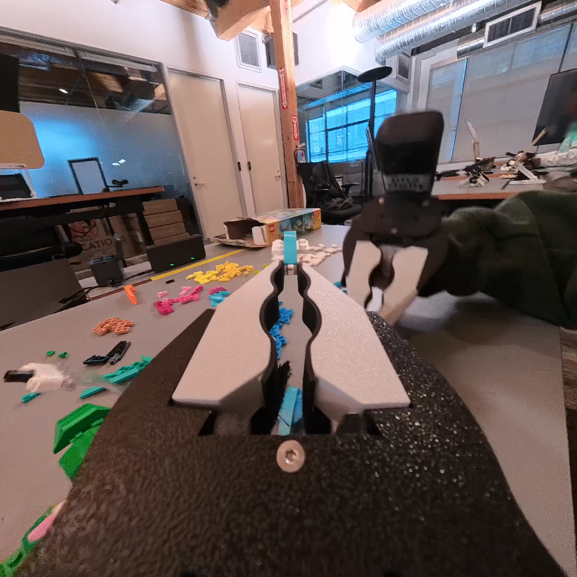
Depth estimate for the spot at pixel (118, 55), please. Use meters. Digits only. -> 2.946
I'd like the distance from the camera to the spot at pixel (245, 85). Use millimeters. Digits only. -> 4199
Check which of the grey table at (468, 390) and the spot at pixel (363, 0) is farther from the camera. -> spot at pixel (363, 0)
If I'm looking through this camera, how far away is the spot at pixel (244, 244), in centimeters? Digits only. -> 62.6
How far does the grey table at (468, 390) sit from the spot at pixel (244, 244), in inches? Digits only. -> 21.3
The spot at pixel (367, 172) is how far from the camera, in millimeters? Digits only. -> 3069
